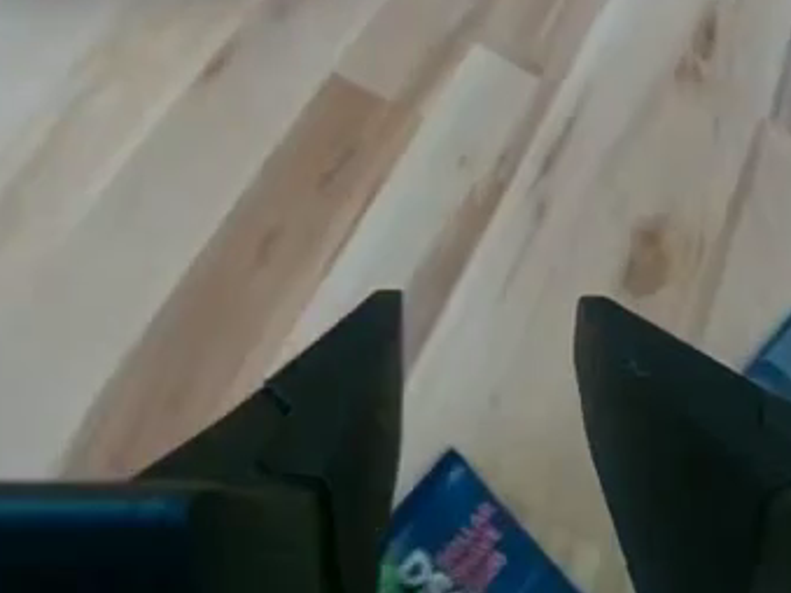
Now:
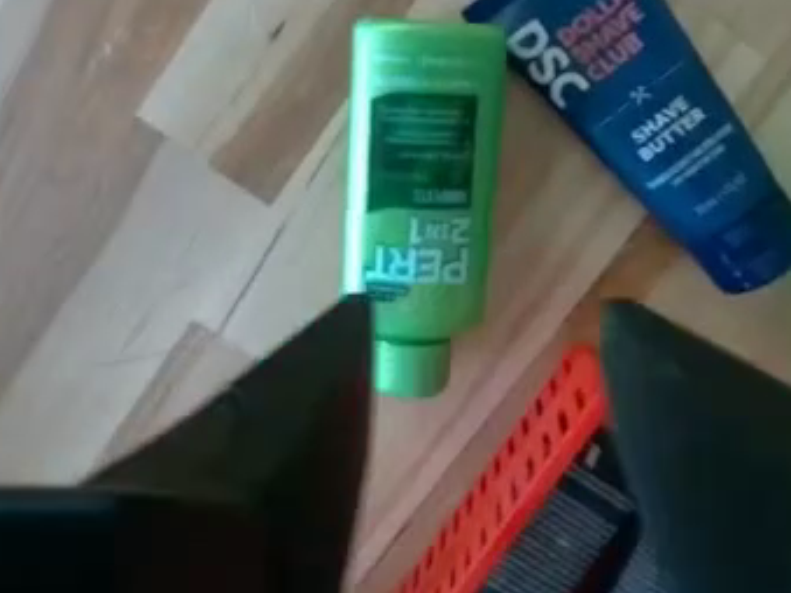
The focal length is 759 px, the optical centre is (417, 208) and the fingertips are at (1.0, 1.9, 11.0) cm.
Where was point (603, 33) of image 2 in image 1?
[472, 555]
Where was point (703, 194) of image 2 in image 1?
out of view
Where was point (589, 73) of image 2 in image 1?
[467, 591]
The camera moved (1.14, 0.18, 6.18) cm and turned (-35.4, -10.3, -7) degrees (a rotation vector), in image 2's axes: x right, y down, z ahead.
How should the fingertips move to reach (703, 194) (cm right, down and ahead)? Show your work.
Same point in image 1: out of view, so can't triangulate
Depth ≈ 18.8 cm
Right of the camera = (x - centre x) * depth / focal length = (703 - 417) * 18.8 / 759 = 7.1 cm
Down from the camera = (y - centre y) * depth / focal length = (194 - 208) * 18.8 / 759 = -0.3 cm
From the fingertips = (right, down, depth) - fingertips = (7.1, -0.3, 18.8) - (1.0, 1.9, 11.0) = (6.1, -2.2, 7.8) cm
If I closed now, would that point be between the fingertips? no
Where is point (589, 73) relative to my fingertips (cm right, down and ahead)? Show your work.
Same point in image 1: (467, 591)
Lens distortion: small, but the parallax is too slight for a reliable depth
Depth ≈ 19.1 cm
Right of the camera = (x - centre x) * depth / focal length = (589 - 417) * 19.1 / 759 = 4.3 cm
Down from the camera = (y - centre y) * depth / focal length = (73 - 208) * 19.1 / 759 = -3.4 cm
From the fingertips = (right, down, depth) - fingertips = (4.3, -3.4, 19.1) - (1.0, 1.9, 11.0) = (3.3, -5.3, 8.1) cm
If I closed now, would that point be between the fingertips? no
